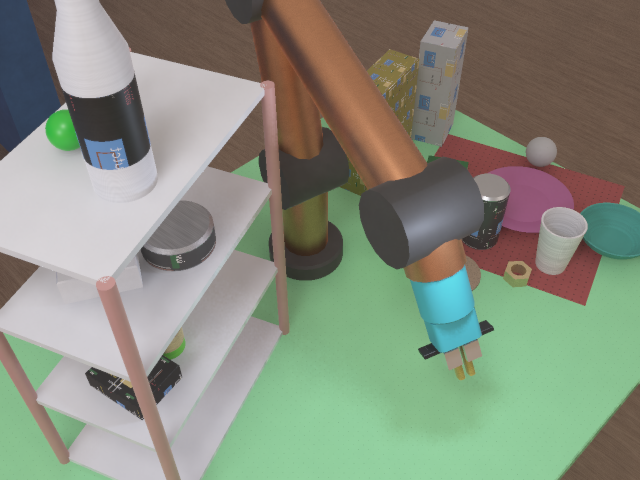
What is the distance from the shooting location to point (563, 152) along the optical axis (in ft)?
9.252

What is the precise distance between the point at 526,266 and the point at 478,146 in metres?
0.336

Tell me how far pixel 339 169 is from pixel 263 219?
265mm

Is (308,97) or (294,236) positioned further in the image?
(294,236)

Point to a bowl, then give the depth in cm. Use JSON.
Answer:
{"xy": [613, 230], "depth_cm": 124.4}

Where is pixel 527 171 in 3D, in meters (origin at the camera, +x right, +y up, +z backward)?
(0.389, 0.128, -1.337)

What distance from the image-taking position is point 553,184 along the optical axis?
1313 millimetres

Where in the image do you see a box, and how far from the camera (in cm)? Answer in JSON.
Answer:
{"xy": [438, 81], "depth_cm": 131.1}

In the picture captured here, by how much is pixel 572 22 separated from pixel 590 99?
2.123ft

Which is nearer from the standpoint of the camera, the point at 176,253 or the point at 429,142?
the point at 176,253

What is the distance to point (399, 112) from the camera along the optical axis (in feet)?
4.203

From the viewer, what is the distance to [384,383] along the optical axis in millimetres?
1039

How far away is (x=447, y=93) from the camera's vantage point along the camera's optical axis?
1321 millimetres

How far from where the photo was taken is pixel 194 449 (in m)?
0.960

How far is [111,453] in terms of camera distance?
95.7 centimetres

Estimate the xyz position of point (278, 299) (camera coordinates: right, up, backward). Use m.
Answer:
(-0.060, -0.087, -1.040)

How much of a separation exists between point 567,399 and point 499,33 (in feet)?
9.053

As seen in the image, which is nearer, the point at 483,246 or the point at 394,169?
the point at 394,169

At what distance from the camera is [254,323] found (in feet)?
3.625
